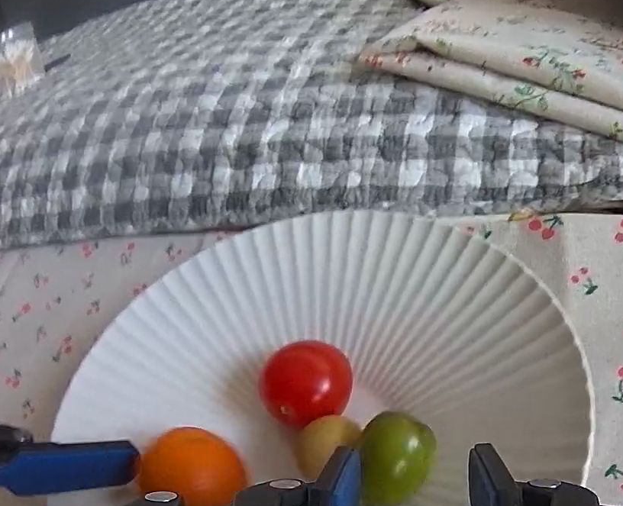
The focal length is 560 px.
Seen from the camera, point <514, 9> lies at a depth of 40.2 centimetres.
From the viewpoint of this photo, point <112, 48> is 63.7 centimetres away.
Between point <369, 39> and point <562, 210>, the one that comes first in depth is point <562, 210>.
